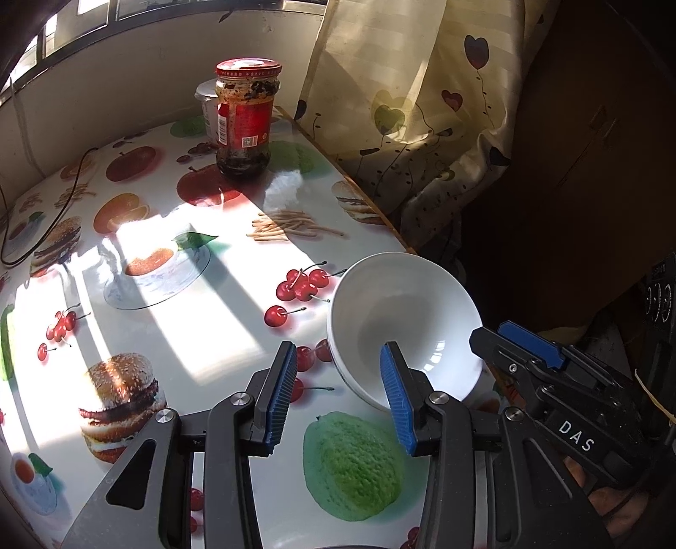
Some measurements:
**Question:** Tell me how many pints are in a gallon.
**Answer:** Eight pints

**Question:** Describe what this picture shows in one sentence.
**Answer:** Black grippers with blue pads reach over a sunlit table covered in a food print, where a white bowl is tilted on its side and a jar stands near the back.

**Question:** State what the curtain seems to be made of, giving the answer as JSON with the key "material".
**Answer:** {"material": "fabric"}

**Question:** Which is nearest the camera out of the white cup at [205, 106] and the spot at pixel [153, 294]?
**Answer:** The spot at pixel [153, 294].

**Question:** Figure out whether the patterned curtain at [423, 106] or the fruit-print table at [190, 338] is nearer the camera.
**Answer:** The fruit-print table.

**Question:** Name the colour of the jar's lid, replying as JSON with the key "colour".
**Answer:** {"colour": "red"}

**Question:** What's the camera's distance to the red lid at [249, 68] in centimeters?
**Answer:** 16.3 cm.

